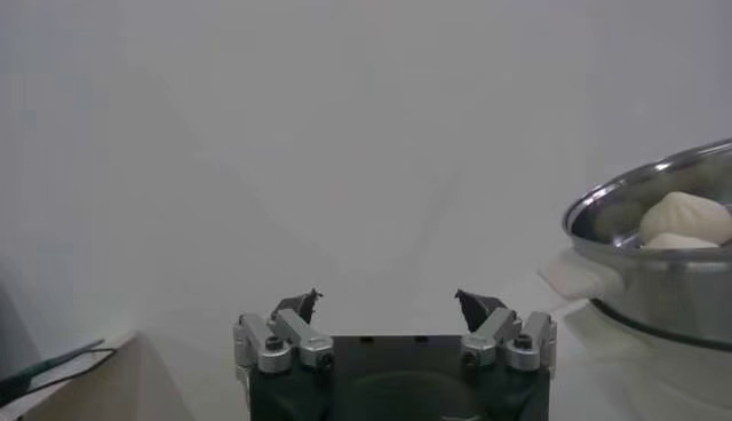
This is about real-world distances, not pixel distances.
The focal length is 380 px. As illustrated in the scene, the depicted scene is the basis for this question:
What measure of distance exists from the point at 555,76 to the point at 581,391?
0.444 metres

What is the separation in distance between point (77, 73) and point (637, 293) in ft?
2.590

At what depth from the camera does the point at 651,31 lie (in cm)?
55.6

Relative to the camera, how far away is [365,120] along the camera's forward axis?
1.937 ft

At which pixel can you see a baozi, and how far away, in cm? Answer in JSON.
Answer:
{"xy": [684, 216], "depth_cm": 36.8}

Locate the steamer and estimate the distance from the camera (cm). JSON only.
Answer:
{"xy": [652, 286], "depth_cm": 27.9}

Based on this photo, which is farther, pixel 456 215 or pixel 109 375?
pixel 109 375

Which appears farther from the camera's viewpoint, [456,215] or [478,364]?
[456,215]

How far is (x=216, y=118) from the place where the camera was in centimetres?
59.7

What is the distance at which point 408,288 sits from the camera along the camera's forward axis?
2.104ft

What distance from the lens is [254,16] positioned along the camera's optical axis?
56.7 centimetres

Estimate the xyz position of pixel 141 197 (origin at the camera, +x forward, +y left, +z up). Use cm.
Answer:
(62.3, 37.8, 2.5)

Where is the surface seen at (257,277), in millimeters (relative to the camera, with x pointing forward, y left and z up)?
(642, 188, -111)

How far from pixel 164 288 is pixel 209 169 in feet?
0.744

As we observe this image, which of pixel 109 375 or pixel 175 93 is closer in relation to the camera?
pixel 175 93

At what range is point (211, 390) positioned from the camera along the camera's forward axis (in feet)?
2.244

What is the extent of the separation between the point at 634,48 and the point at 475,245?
0.380 metres

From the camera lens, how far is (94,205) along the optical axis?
627 mm

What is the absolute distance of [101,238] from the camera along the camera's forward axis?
637 millimetres
